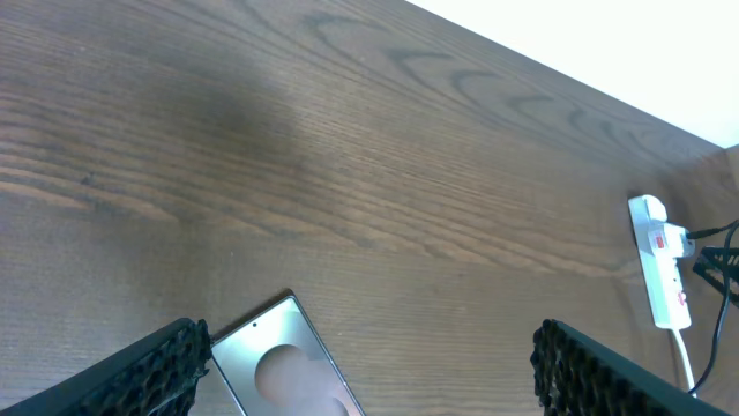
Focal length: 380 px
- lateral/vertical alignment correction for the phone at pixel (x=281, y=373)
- 7.5 centimetres to the left, then 18.4 centimetres down.
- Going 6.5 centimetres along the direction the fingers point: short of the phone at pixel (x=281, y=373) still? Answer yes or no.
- Yes.
